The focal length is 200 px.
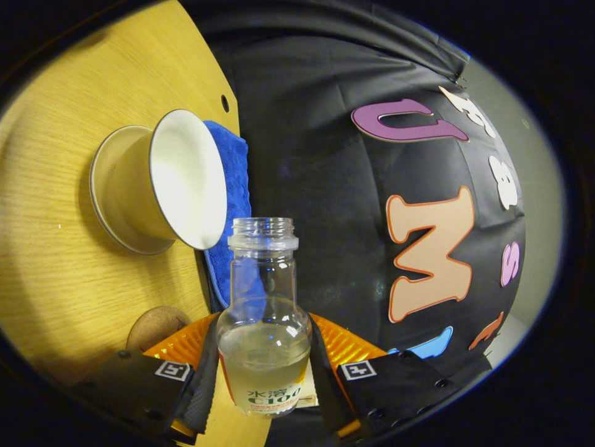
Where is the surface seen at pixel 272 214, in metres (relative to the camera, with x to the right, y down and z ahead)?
(-0.065, -0.027, 0.508)

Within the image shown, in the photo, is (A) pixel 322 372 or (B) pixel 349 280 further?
(B) pixel 349 280

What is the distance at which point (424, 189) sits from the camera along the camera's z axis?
475 mm

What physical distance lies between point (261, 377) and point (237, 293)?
0.064m

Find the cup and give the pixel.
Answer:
[161, 180]

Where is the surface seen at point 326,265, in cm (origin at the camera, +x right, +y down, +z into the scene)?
(7.6, 11.9, 48.6)

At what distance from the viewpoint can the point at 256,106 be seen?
506mm

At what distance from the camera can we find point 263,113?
50.3cm

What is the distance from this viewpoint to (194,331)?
0.314 ft

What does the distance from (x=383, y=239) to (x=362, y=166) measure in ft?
0.732

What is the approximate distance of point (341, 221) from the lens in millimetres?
489

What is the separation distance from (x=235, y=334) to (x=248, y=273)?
42 millimetres

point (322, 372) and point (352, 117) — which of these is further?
point (352, 117)

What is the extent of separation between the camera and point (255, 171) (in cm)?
51.3

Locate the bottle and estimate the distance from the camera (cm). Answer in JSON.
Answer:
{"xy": [263, 310], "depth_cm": 9.9}

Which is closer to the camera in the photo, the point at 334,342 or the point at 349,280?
the point at 334,342

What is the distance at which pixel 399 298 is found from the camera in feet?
1.507

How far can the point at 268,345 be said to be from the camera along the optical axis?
8.9cm

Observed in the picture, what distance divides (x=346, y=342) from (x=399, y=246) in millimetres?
445
